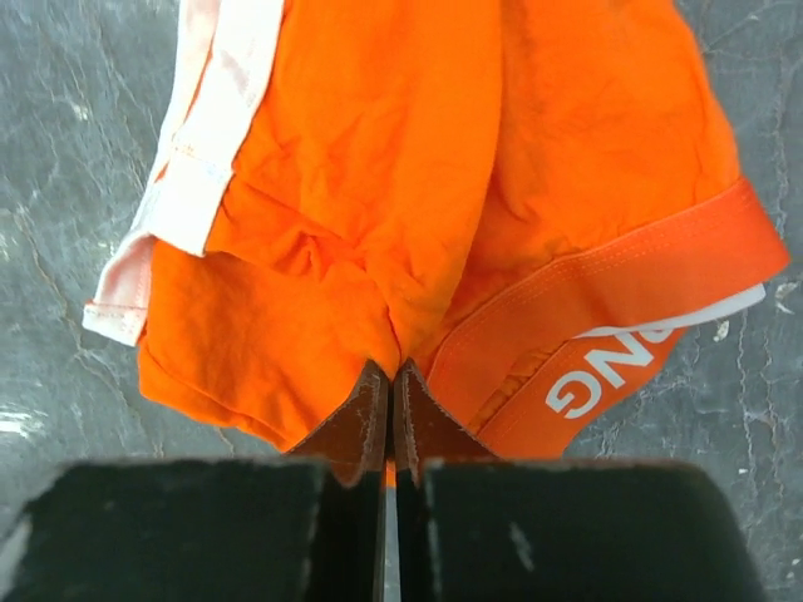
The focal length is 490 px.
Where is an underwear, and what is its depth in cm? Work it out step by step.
Pixel: (503, 116)
Edge pixels: (132, 228), (773, 228)
Size in pixels = 773 - 132 = 641 px
True size ≈ 19.0 cm
Depth = focal length × true size / size in pixels = 490 × 19.0 / 641 = 14.5 cm
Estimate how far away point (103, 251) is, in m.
0.168
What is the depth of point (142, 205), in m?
0.154
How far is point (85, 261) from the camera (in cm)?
16.9
